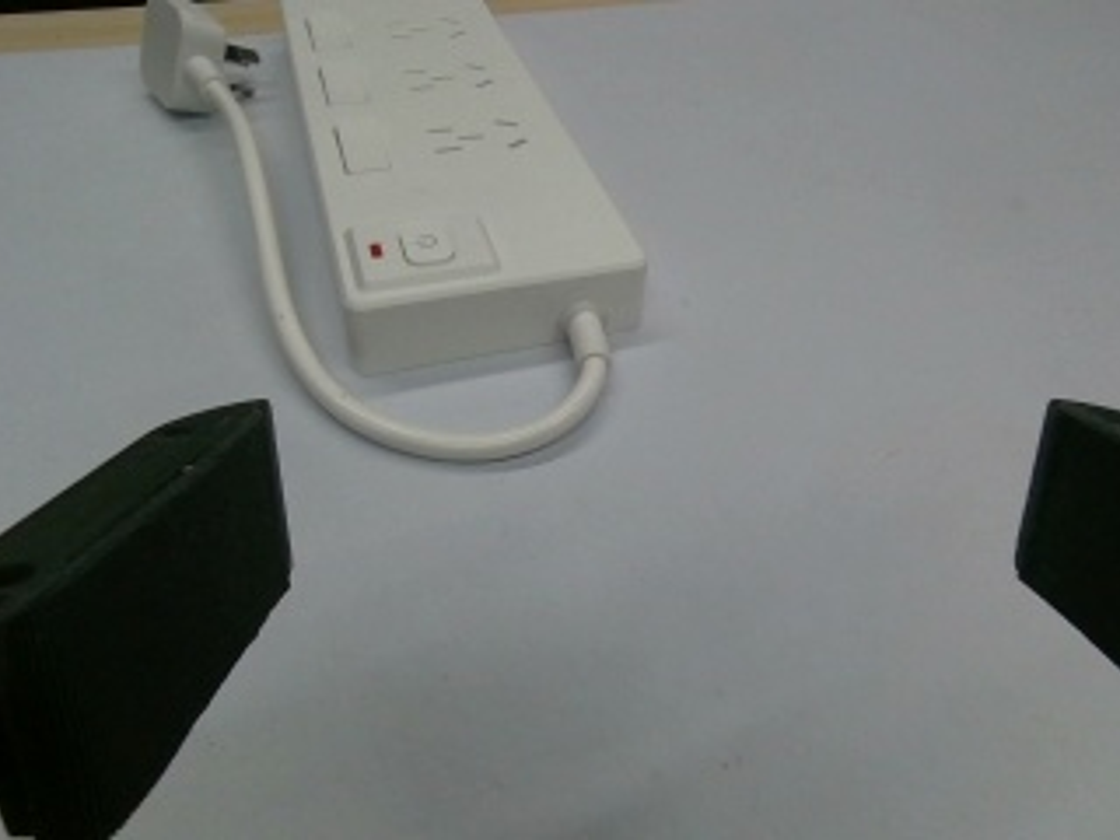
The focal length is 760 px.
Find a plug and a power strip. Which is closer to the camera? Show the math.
Plug: pixel (197, 40), depth ≈ 27.3 cm
Power strip: pixel (481, 239), depth ≈ 21.4 cm
Compare the depths: 21.4 < 27.3
Answer: power strip
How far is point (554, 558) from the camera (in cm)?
17.9
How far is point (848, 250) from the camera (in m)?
0.27
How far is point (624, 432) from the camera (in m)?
0.21
